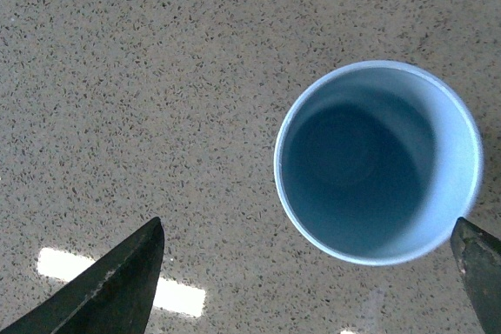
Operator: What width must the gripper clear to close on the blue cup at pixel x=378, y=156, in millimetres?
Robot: 75 mm, roughly.
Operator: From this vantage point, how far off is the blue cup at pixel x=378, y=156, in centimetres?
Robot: 23 cm, roughly.
